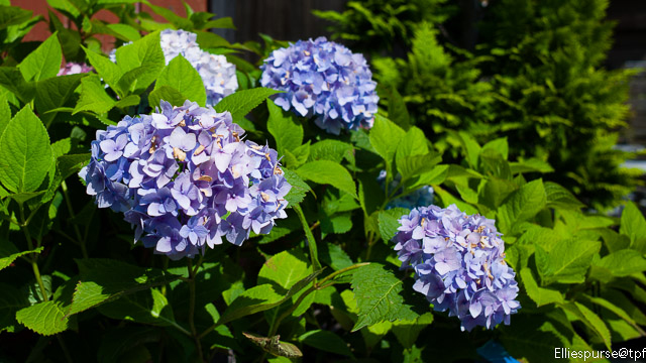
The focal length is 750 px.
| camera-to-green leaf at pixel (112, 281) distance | 25.5 in |
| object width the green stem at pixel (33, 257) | 0.2 in |
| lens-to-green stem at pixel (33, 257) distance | 27.3 in |
